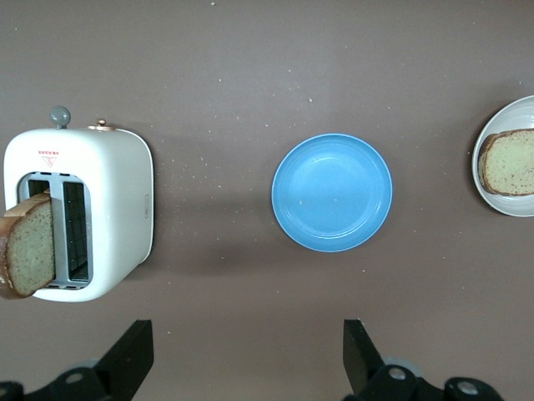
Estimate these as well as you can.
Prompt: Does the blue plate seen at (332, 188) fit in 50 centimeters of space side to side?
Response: Yes.

